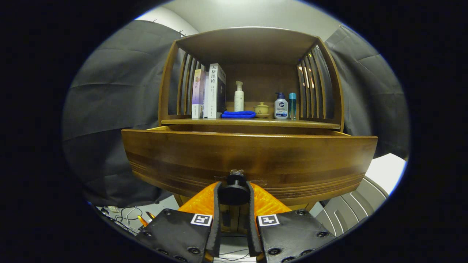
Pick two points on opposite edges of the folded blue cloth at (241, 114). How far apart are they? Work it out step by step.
Physical span: about 13.9 cm
Edge pixels: (221, 114), (255, 114)
Span in the image = 255 - 221 = 34 px
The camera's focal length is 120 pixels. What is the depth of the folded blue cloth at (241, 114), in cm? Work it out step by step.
Distance from the camera = focal length * physical span / span in the image = 120 * 13.9 / 34 = 49.1 cm
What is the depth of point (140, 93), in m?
0.662
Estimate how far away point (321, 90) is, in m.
0.318
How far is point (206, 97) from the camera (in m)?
0.465
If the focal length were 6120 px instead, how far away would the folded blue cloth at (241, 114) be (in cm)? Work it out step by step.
Distance from the camera = focal length * physical span / span in the image = 6120 * 13.9 / 34 = 2502.0 cm
